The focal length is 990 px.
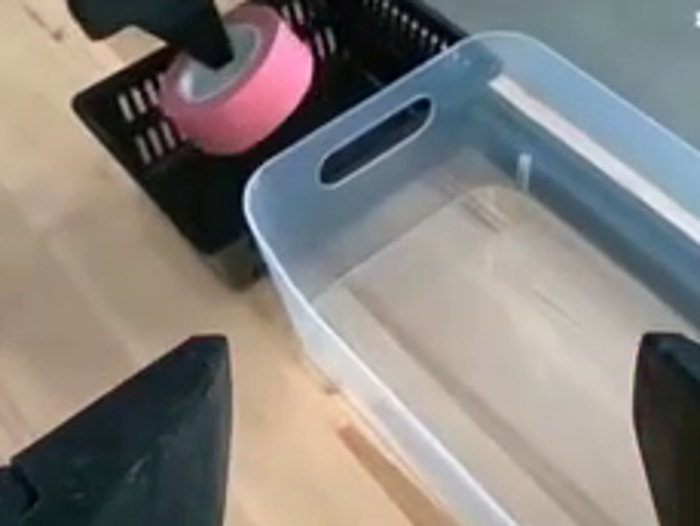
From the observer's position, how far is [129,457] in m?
0.08

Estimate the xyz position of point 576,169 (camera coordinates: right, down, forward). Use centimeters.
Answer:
(9.7, -4.0, 42.2)

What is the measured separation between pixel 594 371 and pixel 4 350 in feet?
0.80

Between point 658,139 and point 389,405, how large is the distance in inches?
5.41

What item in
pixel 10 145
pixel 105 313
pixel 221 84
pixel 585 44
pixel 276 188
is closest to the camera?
pixel 276 188

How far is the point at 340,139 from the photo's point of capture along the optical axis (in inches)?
15.03

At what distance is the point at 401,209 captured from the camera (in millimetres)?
443

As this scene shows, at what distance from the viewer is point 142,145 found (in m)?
0.43

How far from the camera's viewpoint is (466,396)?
15.44 inches

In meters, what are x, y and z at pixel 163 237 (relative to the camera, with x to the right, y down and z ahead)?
(-0.085, -0.012, 0.449)

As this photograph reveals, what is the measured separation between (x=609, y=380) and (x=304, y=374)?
12.1cm

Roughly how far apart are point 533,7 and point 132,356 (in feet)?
5.18

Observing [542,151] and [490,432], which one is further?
[542,151]

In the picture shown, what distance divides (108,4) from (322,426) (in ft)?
0.58

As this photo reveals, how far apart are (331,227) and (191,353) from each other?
12.33 inches

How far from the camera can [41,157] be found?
48.6 cm

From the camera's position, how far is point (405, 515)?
0.37m

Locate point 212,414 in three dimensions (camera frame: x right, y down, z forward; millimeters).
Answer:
(-13, 14, 93)

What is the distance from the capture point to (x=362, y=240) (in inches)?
17.24

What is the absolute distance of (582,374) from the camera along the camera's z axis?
39.4cm

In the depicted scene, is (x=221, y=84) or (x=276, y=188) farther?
(x=221, y=84)

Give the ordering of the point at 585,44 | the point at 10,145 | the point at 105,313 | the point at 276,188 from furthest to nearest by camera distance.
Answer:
the point at 585,44 > the point at 10,145 > the point at 105,313 > the point at 276,188

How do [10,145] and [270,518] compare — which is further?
[10,145]
